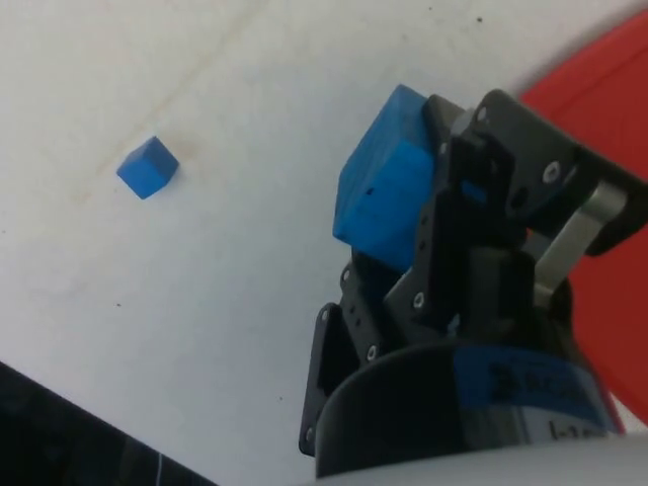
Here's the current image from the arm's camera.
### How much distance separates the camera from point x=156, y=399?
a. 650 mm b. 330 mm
a

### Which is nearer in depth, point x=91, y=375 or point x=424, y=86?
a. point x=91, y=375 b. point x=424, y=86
b

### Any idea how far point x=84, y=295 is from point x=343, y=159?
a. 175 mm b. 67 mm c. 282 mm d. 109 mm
c

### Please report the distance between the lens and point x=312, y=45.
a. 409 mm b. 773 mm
a

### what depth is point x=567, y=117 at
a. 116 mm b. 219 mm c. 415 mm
c

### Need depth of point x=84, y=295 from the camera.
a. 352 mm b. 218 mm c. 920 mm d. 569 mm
d

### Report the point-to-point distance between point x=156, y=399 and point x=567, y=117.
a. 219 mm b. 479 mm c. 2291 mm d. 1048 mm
b

